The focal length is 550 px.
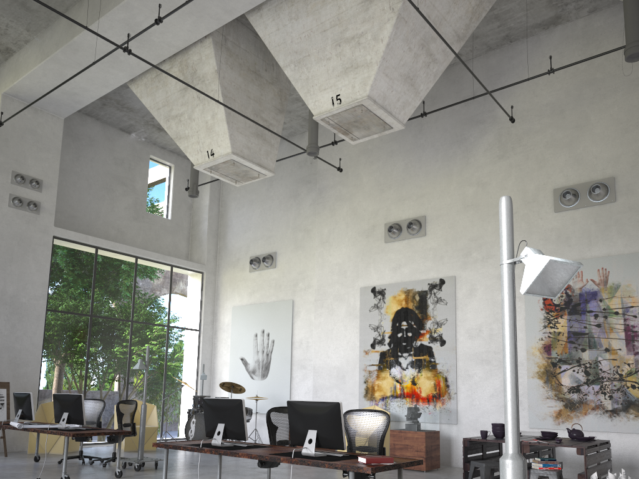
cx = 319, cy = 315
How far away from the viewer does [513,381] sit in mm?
2114

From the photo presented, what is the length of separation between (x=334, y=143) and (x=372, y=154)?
1476 mm

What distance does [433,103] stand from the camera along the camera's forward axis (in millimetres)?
12196

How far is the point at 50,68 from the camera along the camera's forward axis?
1116 centimetres

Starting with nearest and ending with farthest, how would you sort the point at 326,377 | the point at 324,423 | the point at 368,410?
the point at 324,423, the point at 368,410, the point at 326,377

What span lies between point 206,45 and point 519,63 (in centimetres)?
621

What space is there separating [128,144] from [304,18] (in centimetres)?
833

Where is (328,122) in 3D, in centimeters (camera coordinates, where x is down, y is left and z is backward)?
(-326, -15, -926)

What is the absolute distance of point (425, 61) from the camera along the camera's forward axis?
29.2ft

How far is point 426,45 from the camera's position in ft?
28.6

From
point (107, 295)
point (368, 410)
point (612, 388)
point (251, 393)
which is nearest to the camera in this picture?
point (368, 410)

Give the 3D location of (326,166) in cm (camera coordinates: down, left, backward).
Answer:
(-378, -17, -1392)

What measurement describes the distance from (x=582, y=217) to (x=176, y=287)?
37771 millimetres

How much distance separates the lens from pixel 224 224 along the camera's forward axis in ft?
55.0

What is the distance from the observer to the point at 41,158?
1271cm

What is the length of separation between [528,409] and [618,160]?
472 cm

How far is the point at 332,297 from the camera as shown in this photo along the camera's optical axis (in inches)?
522

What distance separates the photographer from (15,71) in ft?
38.6

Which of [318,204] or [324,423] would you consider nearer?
[324,423]

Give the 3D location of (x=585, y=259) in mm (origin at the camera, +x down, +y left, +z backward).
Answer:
(-1014, -4758, -9822)

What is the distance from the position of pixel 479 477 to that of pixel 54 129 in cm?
1210

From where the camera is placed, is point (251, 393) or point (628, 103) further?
point (251, 393)

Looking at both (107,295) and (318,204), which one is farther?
(107,295)
